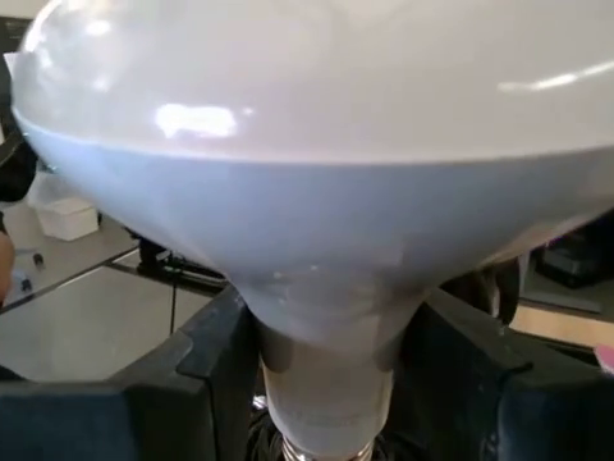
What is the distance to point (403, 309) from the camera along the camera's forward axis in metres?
0.076

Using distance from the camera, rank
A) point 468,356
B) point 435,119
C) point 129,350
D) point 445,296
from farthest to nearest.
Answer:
1. point 129,350
2. point 445,296
3. point 468,356
4. point 435,119

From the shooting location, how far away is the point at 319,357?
0.081 metres

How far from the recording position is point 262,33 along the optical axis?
47mm

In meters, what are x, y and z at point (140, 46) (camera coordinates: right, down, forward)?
(-0.021, -0.023, 0.050)

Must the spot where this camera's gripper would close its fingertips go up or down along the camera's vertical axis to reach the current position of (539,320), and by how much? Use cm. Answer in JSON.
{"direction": "down", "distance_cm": 15.0}

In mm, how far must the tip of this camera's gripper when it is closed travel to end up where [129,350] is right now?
1783

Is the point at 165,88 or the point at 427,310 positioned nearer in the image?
the point at 165,88

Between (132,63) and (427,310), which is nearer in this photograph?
(132,63)

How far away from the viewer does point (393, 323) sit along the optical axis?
0.257 ft

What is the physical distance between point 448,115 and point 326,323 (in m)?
0.042

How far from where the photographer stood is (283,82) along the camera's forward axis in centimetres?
4.5

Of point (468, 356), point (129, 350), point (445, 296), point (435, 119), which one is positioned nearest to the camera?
point (435, 119)

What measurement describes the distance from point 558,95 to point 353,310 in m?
0.042

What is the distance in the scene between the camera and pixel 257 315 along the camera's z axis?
8.0cm

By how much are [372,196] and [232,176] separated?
0.63 inches

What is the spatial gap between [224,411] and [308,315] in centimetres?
2.2

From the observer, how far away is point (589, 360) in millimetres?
626

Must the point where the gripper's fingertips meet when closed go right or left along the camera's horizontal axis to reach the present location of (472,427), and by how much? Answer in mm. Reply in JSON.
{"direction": "right", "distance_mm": 22}

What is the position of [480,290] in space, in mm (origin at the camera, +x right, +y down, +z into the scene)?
(85, 29, 207)

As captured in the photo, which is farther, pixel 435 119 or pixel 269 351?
pixel 269 351

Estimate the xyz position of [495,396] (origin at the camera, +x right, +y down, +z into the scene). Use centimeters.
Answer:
(2.8, 2.5, 6.2)

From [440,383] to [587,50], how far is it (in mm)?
58

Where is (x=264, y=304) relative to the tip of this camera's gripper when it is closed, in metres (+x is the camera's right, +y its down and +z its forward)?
(-0.013, -0.005, -0.035)

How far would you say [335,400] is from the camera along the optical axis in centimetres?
8.9

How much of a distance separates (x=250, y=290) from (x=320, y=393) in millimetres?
33

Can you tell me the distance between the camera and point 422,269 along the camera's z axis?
0.188 feet
